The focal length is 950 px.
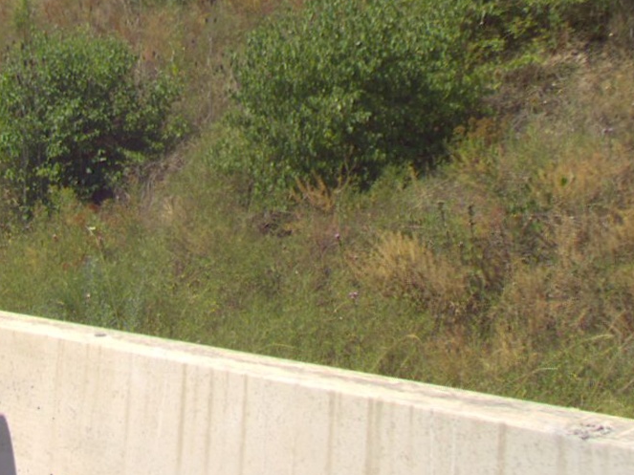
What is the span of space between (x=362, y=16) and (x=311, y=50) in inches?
40.1

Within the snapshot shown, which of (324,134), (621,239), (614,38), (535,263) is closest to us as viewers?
(621,239)

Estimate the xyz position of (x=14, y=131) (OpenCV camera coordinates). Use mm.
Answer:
(-3361, -1133, 10347)

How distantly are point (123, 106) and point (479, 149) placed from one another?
3.58 metres

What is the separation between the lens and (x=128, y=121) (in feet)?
33.8

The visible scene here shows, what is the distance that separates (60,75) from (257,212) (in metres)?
3.21

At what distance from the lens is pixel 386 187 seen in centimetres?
852

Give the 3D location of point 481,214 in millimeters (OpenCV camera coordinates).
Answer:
(1042, -166, 6867)

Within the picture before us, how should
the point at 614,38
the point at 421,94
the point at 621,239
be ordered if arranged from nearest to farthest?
the point at 621,239
the point at 421,94
the point at 614,38

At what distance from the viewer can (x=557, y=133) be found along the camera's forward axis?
848cm

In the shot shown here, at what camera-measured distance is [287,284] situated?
7798 mm

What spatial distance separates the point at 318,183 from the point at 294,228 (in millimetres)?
529

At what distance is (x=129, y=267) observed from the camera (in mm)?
7597

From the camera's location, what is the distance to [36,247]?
871 centimetres

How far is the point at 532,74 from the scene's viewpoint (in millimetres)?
9485

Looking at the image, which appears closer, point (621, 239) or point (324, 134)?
point (621, 239)

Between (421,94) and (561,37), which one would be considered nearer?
(421,94)

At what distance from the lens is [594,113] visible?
8.64 metres

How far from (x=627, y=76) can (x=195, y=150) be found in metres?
3.81

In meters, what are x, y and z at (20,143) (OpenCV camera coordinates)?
(-3.13, -0.94, 9.85)

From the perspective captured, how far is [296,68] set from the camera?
28.7 feet

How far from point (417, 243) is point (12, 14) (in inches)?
442

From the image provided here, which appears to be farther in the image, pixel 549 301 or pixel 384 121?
pixel 384 121
